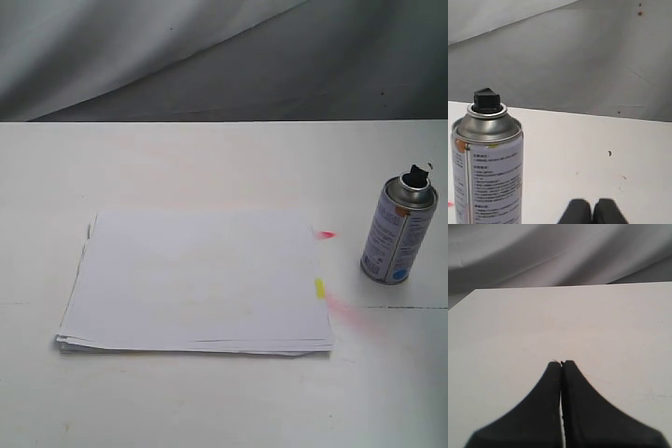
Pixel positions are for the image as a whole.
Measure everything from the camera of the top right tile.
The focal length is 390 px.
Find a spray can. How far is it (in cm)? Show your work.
Position in the image: (488, 190)
Edge pixels: (453, 177), (523, 177)
Size in the image = 523 - 453 = 70 px
Actual size ~ 6.0 cm
Distance = focal length * actual size / size in the image = 390 * 6.0 / 70 = 33.4 cm
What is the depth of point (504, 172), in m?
0.330
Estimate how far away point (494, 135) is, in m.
0.315
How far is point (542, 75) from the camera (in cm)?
97.6
